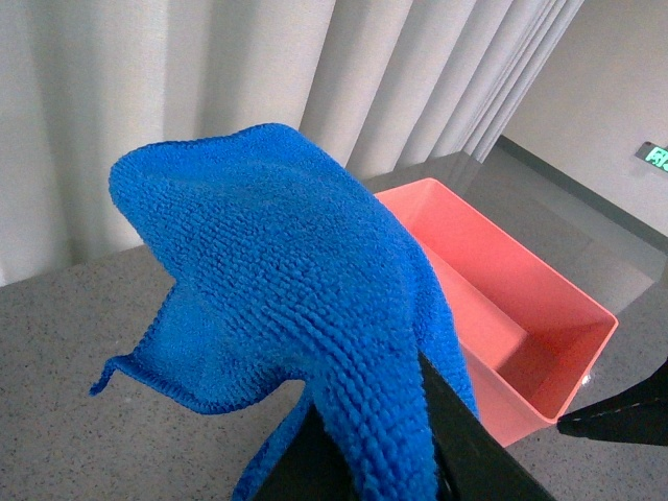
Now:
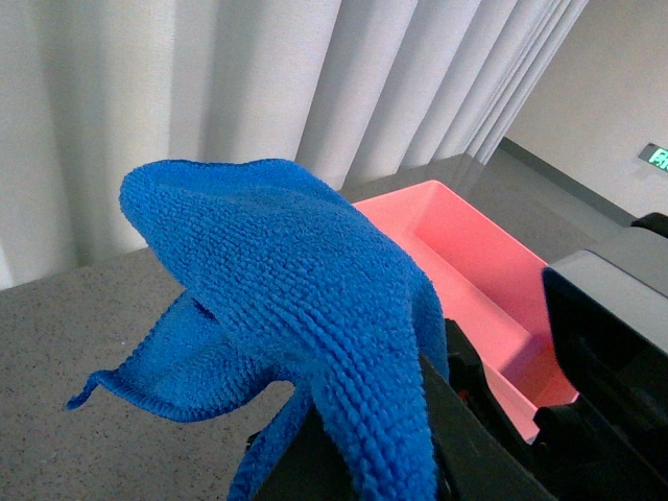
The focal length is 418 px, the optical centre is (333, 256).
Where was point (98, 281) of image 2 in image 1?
[92, 279]
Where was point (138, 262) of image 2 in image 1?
[132, 260]
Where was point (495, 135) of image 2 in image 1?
[492, 133]
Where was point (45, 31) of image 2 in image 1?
[36, 26]
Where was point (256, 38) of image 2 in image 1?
[251, 34]
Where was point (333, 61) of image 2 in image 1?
[329, 57]
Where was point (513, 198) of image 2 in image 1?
[509, 197]
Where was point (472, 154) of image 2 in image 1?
[469, 152]
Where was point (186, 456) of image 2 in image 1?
[180, 456]
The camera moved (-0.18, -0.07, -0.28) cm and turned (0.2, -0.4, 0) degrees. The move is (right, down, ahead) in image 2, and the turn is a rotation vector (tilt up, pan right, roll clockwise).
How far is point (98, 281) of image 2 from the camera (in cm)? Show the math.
Match in image 1: (92, 279)
Lens distortion: small
Without the rotation = (92, 279) rotated by (-0.2, 0.4, 0) degrees = (96, 280)
Parallax in x = 96 - 98 = -2 px, too small to triangulate
Depth ≈ 47.9 cm
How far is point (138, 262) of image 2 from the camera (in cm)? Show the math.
Match in image 1: (132, 260)
Lens distortion: small
Without the rotation = (132, 260) rotated by (-0.2, 0.4, 0) degrees = (136, 261)
Parallax in x = 136 - 138 = -2 px, too small to triangulate
Depth ≈ 52.2 cm
